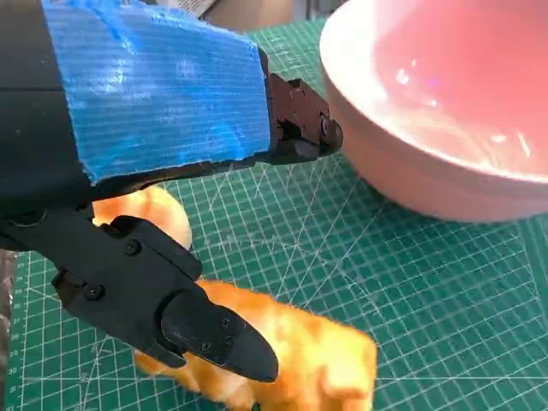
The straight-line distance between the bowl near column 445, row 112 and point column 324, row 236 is 160 mm.
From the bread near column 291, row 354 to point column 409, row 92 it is 250 mm.
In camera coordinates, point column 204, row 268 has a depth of 222 mm.
